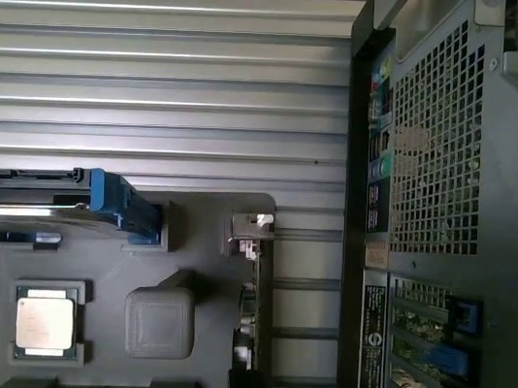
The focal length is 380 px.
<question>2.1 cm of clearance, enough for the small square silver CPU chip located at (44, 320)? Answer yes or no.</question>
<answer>no</answer>
